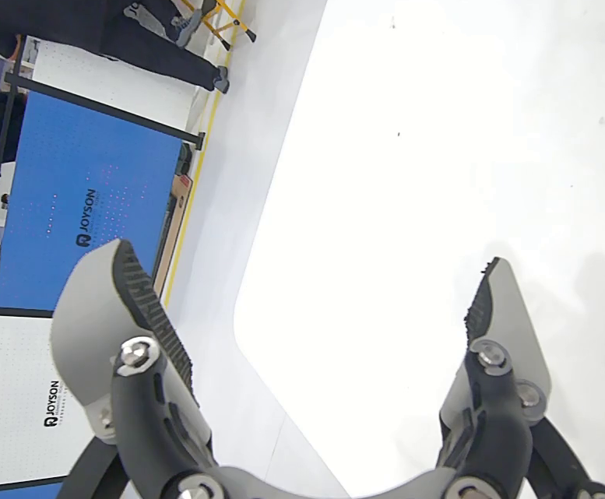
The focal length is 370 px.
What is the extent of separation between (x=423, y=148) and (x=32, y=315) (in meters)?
2.919

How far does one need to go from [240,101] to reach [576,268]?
2.385m

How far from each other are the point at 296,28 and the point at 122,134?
1.369 metres

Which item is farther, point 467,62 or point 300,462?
point 300,462

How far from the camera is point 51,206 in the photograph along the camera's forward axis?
95.57 inches

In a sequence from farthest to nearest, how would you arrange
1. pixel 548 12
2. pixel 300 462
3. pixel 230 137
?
pixel 230 137, pixel 300 462, pixel 548 12

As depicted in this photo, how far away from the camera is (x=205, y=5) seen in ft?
7.723

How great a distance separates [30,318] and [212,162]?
61.29 inches

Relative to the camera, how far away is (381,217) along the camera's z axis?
0.313 metres

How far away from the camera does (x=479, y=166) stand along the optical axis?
0.811ft

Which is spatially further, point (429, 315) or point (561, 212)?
point (429, 315)

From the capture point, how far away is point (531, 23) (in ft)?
0.756

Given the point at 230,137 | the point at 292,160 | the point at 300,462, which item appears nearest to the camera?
the point at 292,160

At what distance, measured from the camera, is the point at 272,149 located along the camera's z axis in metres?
1.898

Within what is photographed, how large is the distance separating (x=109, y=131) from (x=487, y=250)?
2770mm

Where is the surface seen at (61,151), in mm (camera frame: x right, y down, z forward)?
(-1496, -608, 2394)

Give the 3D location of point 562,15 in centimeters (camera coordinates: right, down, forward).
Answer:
(16.1, -14.6, 21.5)

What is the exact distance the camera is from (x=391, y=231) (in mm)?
302

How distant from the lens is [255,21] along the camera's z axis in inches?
93.29

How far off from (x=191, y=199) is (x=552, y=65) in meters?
2.740

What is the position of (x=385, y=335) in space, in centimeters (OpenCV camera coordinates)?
(6.6, 6.8, 29.0)

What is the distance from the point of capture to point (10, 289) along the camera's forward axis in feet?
7.869

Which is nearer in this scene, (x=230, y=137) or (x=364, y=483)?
(x=364, y=483)
